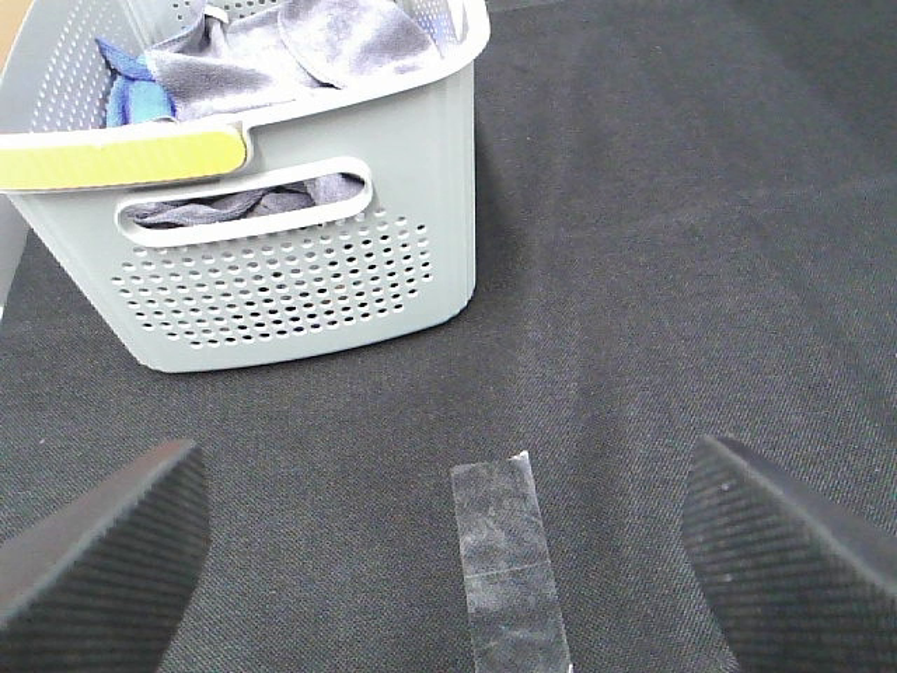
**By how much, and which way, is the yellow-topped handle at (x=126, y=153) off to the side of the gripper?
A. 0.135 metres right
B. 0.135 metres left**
B.

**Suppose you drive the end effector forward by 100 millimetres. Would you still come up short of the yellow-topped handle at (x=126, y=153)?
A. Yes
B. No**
A.

